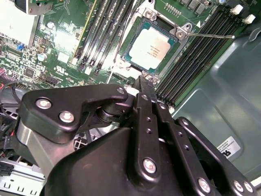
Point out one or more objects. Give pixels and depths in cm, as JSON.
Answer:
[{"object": "finned heatsink", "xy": [14, 22], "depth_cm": 18.9}, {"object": "cpu", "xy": [150, 46], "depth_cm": 20.3}]

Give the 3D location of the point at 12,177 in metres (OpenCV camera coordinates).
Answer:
(-0.165, 0.112, 0.224)

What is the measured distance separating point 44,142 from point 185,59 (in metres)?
0.200

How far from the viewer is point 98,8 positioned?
0.185 metres

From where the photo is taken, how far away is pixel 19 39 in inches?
7.86

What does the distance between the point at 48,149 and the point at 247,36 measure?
0.241 metres

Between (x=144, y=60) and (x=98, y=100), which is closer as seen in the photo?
(x=98, y=100)

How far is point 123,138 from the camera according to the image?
81 mm

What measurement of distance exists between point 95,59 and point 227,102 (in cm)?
17.1

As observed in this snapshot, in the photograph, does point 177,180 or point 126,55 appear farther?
point 126,55

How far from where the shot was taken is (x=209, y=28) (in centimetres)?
19.9

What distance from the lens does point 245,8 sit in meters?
0.179

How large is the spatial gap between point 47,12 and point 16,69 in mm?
96

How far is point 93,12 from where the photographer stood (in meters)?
0.179

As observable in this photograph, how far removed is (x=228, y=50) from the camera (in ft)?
0.699

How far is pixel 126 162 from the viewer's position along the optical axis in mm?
68

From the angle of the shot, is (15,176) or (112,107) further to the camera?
(15,176)

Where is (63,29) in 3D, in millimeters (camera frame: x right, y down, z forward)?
(-83, -85, 200)
